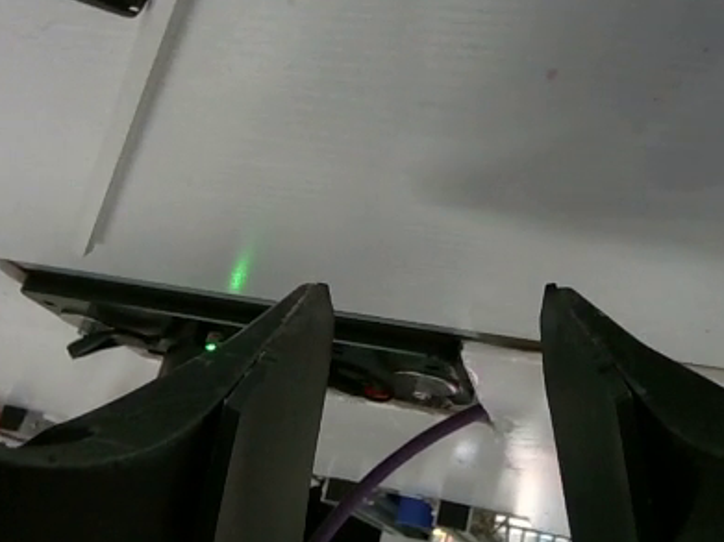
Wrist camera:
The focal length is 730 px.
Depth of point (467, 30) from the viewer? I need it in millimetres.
It's roughly 118 millimetres from the lens.
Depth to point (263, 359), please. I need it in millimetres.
That's 103 millimetres.
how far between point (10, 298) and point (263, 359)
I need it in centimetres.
31.2 centimetres or so.
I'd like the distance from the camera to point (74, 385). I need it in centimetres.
Estimated at 59.6 centimetres.
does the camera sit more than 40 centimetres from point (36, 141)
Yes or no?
No
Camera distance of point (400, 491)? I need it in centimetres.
It's 75.7 centimetres away.
